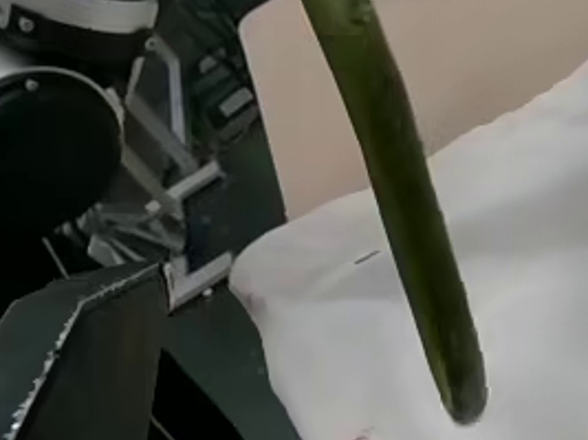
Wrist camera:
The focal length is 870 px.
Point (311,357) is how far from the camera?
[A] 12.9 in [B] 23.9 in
A
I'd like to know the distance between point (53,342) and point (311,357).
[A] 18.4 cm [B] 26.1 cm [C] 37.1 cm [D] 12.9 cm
B
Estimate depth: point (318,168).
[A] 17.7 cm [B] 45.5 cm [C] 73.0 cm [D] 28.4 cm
B
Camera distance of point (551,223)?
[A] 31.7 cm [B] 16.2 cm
A
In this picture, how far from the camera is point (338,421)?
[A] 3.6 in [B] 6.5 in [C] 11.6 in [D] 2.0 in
C
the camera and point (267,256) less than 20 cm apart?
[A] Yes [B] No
B
